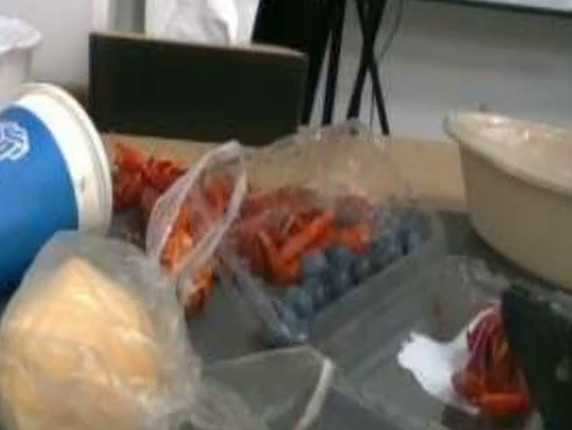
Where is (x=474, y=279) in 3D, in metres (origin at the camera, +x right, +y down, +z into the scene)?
(0.126, 0.034, 0.503)

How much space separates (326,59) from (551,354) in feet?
8.129

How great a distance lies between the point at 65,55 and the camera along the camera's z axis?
0.763 metres

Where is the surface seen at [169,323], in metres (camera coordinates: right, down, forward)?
(-0.053, 0.037, 0.307)

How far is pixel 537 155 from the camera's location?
25.20 inches

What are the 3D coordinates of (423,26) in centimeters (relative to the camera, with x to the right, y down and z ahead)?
(50.6, -54.0, 282.0)

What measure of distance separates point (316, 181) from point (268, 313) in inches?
6.34

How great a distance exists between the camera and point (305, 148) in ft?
1.659

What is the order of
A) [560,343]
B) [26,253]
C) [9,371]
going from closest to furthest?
[560,343] → [9,371] → [26,253]

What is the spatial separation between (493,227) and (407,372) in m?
0.208

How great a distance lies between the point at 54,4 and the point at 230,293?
0.436 meters

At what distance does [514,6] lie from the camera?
2666 mm

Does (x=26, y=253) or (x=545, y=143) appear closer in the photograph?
(x=26, y=253)

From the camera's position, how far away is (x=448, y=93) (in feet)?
9.547

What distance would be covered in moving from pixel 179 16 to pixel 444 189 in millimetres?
312

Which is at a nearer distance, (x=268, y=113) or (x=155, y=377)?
(x=155, y=377)

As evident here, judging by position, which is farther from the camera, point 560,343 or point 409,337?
point 409,337

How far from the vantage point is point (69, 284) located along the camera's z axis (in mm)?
291

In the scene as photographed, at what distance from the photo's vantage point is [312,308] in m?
0.414

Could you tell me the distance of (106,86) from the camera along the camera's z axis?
70.3 centimetres

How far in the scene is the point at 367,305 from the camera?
0.418m

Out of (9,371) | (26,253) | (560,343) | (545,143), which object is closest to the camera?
(560,343)

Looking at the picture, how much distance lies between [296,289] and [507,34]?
267.0cm
